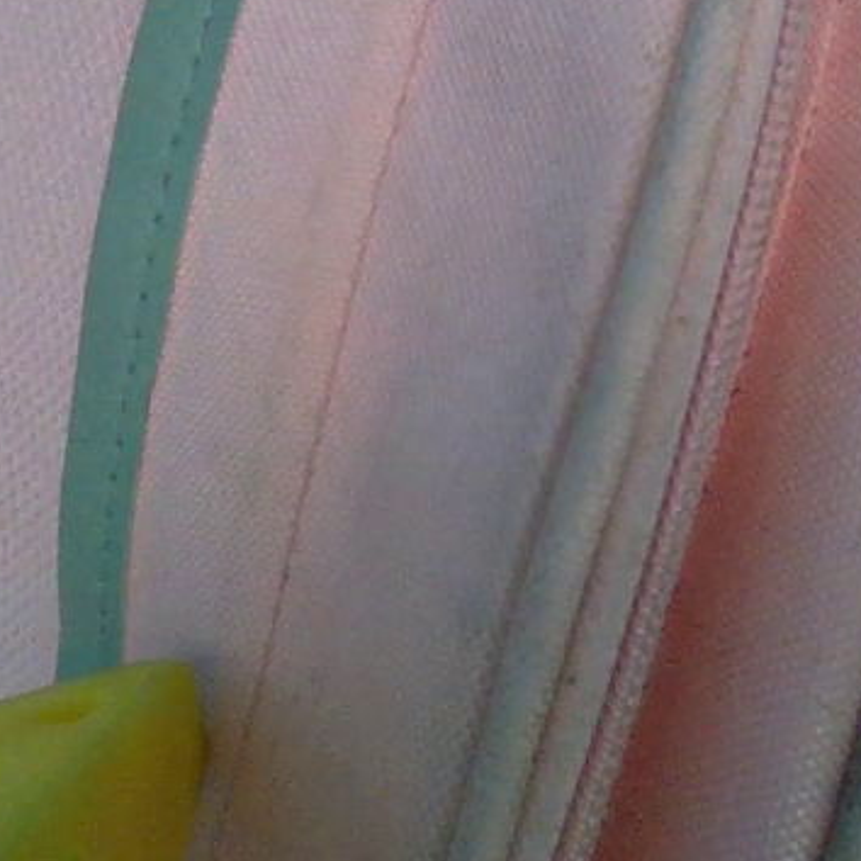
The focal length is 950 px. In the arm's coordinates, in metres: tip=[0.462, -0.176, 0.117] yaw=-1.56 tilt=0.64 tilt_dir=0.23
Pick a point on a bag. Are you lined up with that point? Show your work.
Bag: pixel (531, 312)
Spot straight below the gripper: (518, 721)
Offset right in the picture ≈ 0.003 m
Offset up in the picture ≈ 0.039 m
Picture right, in the arm's axes = (cos(yaw), sin(yaw)) = (cos(-1.56), sin(-1.56)) = (0.011, -1.000)
Picture up, in the arm's axes = (-sin(yaw), cos(yaw)) = (1.000, 0.011)
Move = offset right × picture right + offset up × picture up = 0.003 × (0.011, -1.000) + 0.039 × (1.000, 0.011) = (0.039, -0.003) m
Goal = tip + move = (0.462, -0.176) + (0.039, -0.003) = (0.501, -0.179) m
Distance to move = √(0.039² + (-0.003)²) = 0.039 m
Lined up (within 0.02 m)? 0.039 ≥ 0.02, so no
